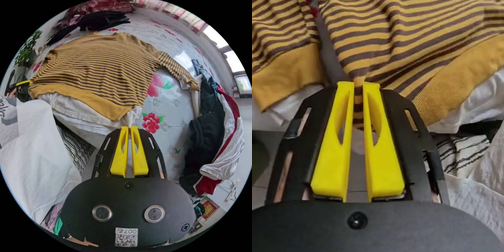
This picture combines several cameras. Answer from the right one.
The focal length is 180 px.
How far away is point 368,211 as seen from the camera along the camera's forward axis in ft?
0.193

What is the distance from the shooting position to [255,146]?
43.88 inches

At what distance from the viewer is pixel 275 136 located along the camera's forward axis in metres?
1.232

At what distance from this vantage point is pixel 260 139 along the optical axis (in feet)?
3.952
